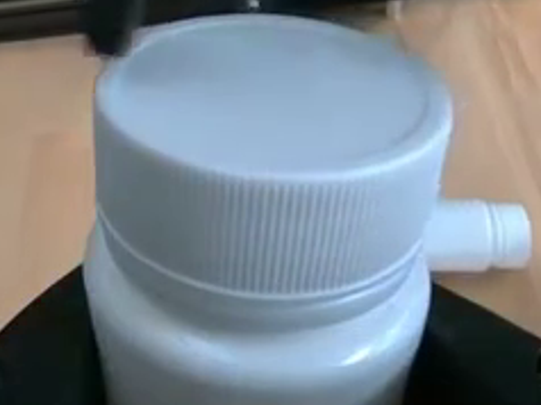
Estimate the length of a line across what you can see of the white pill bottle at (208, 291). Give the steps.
True size ≈ 3.7 cm
Edge pixels: (88, 284), (428, 305)
Size in the image = √((428 − 88)² + (305 − 284)²) = 341 px
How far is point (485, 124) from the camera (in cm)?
48.7
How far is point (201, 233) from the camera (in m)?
0.07
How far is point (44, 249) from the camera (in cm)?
47.3
